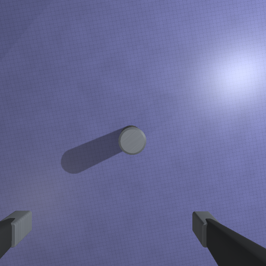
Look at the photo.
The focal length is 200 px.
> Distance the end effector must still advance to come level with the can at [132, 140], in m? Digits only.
0.25
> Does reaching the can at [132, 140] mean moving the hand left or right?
right
